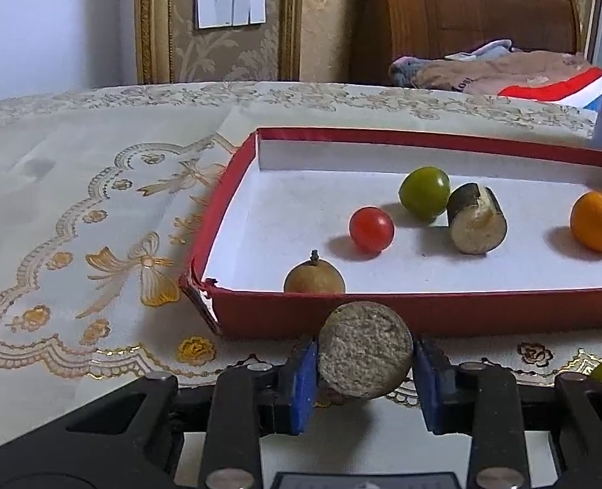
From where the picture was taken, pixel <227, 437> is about 7 cm away.
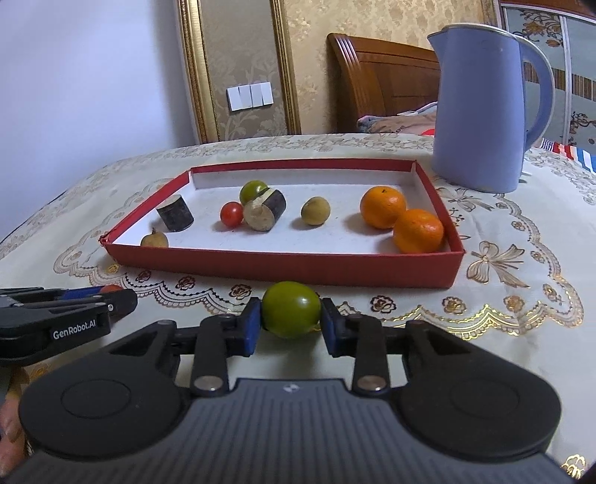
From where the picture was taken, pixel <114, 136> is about 83 cm away.
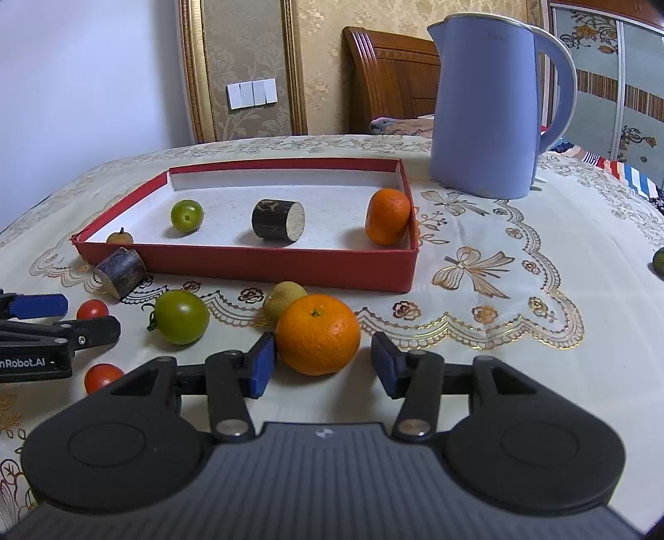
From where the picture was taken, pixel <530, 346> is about 15 cm away.
